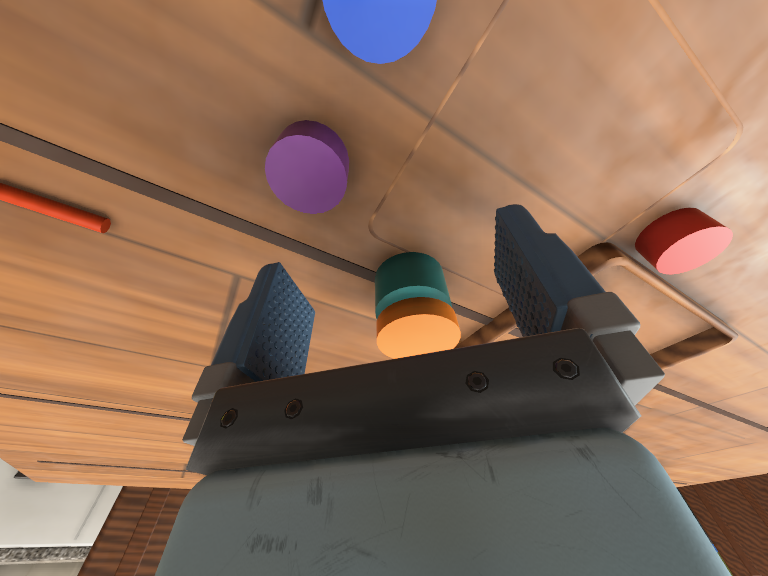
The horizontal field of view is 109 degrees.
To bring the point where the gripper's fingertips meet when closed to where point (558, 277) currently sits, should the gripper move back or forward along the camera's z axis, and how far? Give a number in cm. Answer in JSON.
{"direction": "back", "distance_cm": 5.2}

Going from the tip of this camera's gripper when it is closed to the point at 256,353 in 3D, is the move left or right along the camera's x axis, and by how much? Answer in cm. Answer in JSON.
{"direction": "left", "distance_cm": 4.8}

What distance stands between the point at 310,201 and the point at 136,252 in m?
0.117

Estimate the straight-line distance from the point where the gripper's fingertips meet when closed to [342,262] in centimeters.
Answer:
4.5

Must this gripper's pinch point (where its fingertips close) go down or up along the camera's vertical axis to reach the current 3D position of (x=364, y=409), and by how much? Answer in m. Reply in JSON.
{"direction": "down", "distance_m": 0.037}

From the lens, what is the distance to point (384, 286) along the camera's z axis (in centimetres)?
15.4

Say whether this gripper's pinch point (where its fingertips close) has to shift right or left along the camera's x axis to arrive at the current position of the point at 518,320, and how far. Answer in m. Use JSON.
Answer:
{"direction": "right", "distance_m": 0.050}

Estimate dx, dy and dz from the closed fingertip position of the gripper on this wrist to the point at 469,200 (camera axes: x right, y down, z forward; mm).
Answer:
(40, -35, 10)

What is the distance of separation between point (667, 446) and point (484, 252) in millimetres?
660

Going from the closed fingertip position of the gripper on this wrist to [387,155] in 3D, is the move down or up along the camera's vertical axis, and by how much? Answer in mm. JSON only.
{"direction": "up", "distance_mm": 50}

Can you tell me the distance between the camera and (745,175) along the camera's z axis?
0.136 m

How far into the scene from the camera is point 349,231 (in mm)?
152

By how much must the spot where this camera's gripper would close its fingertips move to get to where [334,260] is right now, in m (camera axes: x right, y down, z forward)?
(-0.033, -0.007, 0.034)

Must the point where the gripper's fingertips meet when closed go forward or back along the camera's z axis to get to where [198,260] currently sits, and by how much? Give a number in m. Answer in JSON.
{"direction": "forward", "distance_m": 0.032}

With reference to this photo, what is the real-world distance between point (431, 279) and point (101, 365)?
299 mm

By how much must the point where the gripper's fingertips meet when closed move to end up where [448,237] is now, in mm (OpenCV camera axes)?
(33, -19, 26)

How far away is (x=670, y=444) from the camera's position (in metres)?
0.503

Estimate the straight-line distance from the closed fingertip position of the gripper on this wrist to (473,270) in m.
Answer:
0.070

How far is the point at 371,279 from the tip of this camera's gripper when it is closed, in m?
0.048

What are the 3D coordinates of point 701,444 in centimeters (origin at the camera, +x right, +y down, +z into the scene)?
(58.5, 28.8, 51.0)
